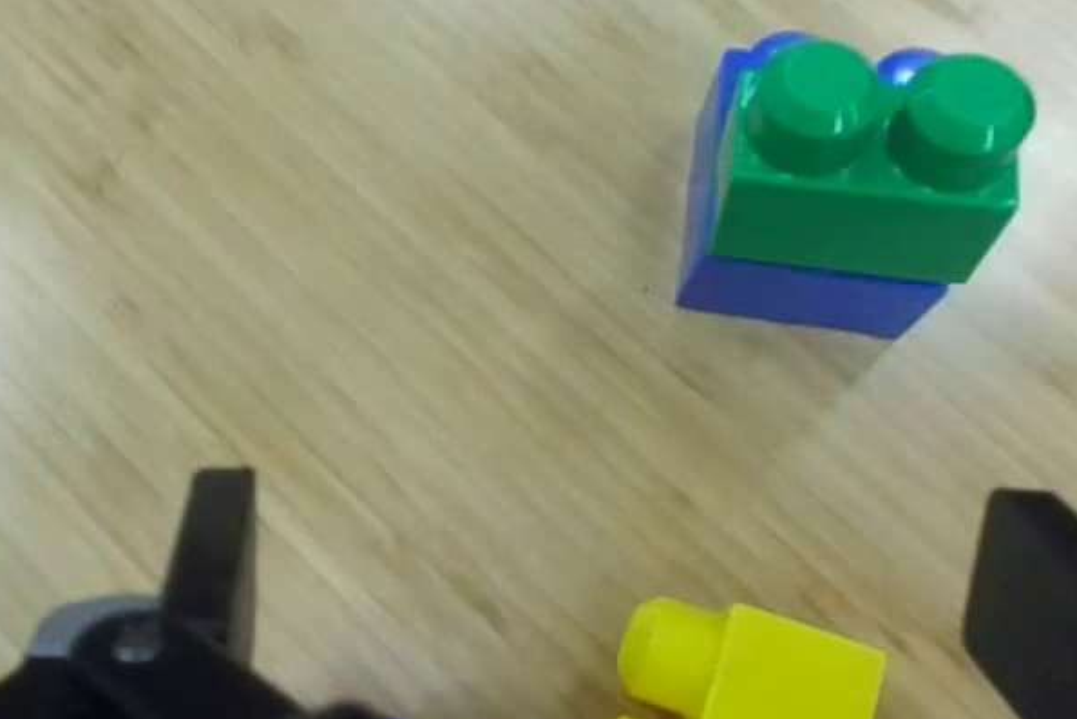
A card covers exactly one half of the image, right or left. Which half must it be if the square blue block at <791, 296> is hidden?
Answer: right
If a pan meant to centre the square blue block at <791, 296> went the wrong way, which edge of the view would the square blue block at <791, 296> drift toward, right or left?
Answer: right
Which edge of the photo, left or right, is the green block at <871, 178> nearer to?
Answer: right
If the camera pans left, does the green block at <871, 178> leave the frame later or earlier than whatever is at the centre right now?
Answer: earlier
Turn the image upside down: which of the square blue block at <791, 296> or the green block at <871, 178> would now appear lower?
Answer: the green block
